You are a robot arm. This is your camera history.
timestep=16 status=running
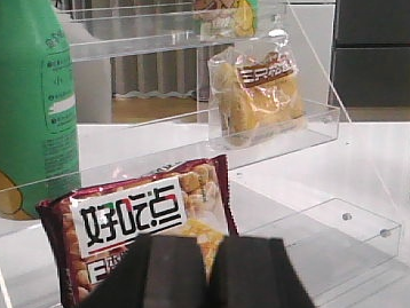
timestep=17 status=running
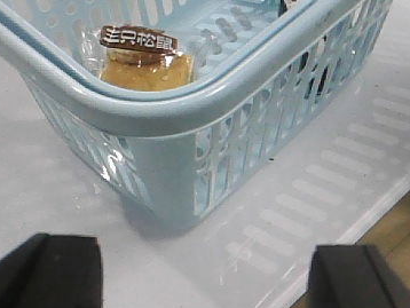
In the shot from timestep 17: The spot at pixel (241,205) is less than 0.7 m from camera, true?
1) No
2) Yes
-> 2)
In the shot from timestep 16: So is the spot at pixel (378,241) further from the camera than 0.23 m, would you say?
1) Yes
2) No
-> 1)
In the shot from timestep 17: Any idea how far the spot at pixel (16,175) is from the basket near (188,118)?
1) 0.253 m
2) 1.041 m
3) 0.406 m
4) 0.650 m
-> 1)
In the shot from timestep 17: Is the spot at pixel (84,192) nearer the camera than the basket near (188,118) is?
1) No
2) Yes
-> 1)
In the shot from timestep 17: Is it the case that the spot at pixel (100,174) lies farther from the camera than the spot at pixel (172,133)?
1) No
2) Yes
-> 2)
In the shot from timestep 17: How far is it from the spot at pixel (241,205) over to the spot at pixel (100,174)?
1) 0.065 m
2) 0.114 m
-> 2)
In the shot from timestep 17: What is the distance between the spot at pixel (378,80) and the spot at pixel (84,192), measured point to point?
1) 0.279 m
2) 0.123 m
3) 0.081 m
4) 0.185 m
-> 1)
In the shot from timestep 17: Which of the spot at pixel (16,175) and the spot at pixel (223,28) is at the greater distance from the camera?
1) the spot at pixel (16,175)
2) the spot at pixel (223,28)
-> 2)
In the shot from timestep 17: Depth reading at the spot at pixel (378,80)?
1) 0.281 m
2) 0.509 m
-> 2)
